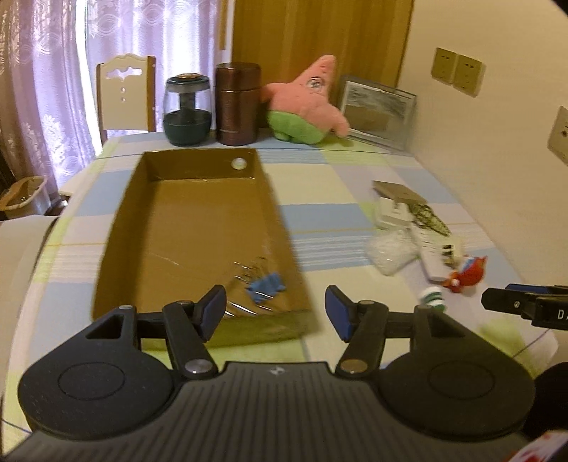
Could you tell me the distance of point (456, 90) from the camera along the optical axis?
470mm

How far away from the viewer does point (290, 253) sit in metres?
0.294

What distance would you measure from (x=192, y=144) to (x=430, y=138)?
61.5 cm

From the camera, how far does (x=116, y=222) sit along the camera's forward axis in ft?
0.957

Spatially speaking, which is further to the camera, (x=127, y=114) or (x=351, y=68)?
(x=127, y=114)

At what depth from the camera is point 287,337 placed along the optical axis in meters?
0.267

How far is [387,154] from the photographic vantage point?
2.166 feet

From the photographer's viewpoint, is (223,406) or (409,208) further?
(409,208)

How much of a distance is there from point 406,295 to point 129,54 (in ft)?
4.493

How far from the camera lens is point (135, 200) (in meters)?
0.370

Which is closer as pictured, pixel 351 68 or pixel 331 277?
pixel 331 277

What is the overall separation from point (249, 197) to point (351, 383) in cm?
41.8

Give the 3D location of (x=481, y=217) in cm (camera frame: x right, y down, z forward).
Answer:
(45.9, -1.8, 46.3)

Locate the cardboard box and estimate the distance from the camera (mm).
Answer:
(199, 199), 439 mm

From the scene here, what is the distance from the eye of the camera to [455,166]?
1.726ft

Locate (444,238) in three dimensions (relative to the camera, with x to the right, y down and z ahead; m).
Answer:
(0.312, 0.026, 0.423)

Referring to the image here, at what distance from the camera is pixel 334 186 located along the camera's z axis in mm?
513

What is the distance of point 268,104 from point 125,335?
632 millimetres
